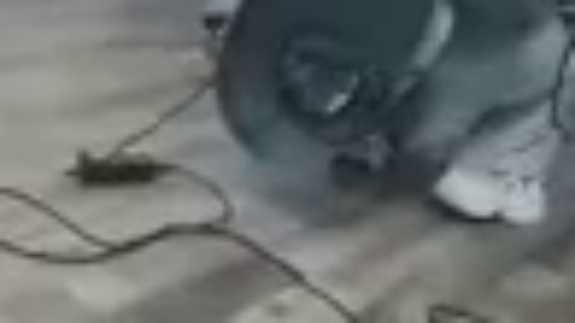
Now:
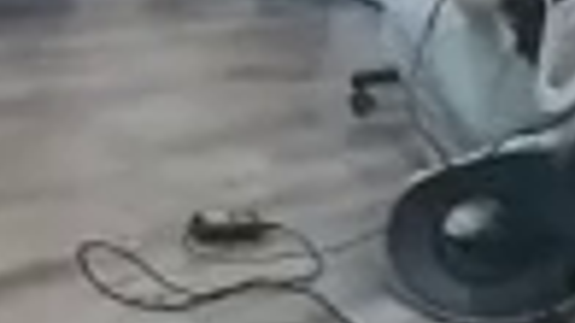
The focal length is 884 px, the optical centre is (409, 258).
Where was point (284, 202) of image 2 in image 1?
[184, 153]
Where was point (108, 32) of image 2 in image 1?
out of view
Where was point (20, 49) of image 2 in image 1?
out of view
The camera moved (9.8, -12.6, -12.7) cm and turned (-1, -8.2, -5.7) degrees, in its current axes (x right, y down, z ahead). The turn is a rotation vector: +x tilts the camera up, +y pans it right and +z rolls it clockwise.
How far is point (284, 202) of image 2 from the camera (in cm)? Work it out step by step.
Match in image 1: (184, 153)
Lens distortion: small
Without the rotation = (184, 153) rotated by (1, 8.2, 5.7) degrees = (326, 125)
Parallax in y = 125 - 202 = -77 px
Pixels from centre = 125 - 258 = -133 px
Depth = (focal length * move down - pixels from centre * move ahead) / parallax = (884 * (-12.6) - (-133) * (-12.7)) / (-77) = (-11138.4 - 1689.1) / (-77) = -12827.5 / (-77) = 166.6 cm
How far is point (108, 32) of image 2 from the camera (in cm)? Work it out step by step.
Match in image 1: out of view, so can't triangulate
Estimated depth ~ 219.5 cm
